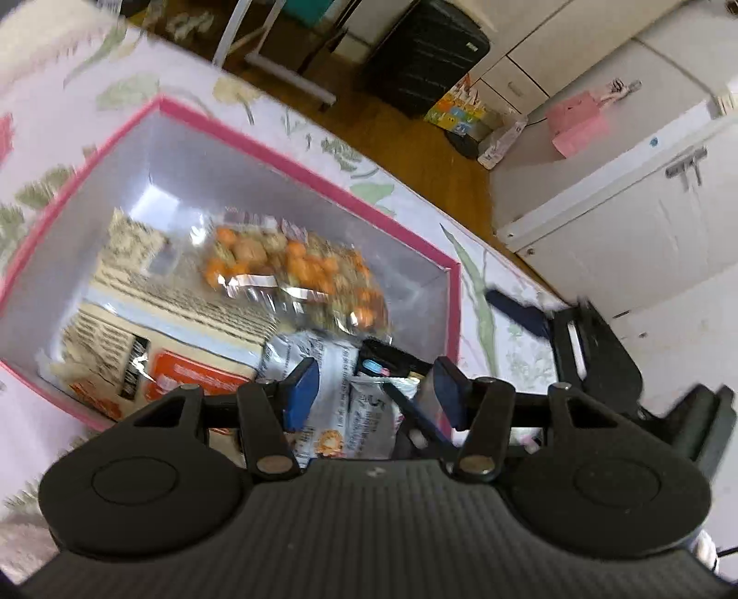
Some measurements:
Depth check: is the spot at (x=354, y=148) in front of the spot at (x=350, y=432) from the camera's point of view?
no
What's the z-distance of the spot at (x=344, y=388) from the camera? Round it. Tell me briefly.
Close to 9 inches.
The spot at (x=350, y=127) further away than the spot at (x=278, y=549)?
yes
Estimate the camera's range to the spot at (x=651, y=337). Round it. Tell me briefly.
56 inches.
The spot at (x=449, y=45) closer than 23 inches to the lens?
no
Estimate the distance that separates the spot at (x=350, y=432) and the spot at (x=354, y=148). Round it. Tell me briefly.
About 44 inches apart.
